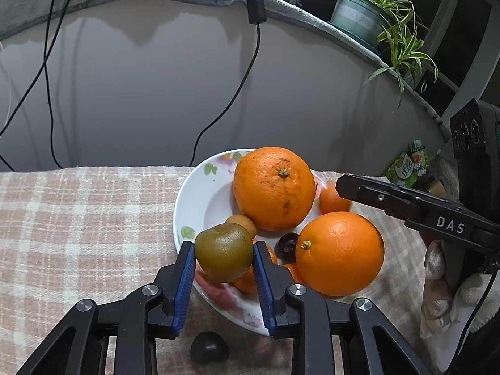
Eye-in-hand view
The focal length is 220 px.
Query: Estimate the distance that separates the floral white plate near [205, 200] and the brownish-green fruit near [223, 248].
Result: Roughly 8 centimetres.
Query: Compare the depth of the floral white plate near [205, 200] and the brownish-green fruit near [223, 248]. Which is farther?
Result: That's the floral white plate.
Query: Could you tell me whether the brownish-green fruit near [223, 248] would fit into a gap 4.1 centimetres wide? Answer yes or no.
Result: yes
